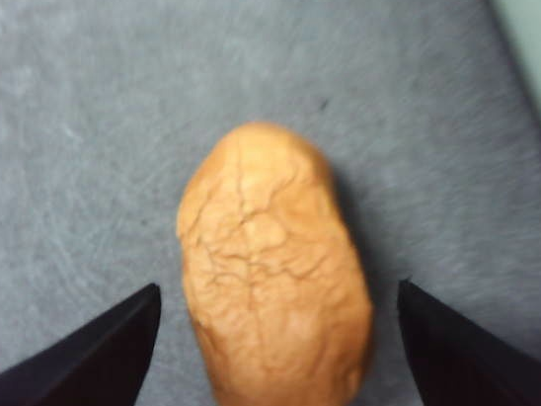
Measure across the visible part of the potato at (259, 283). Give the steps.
Real span ≈ 4.9 cm
Edge pixels: (187, 306), (357, 253)
Span in pixels = √((357 - 187)² + (306 - 253)²) = 178 px
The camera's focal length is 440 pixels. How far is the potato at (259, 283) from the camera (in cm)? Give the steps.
Depth = focal length × real span / span in pixels = 440 × 4.9 / 178 = 12.1 cm
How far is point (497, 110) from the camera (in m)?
0.174
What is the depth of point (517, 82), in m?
0.176
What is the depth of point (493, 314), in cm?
15.3
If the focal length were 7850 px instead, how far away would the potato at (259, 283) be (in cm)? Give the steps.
Depth = focal length × real span / span in pixels = 7850 × 4.9 / 178 = 216.1 cm
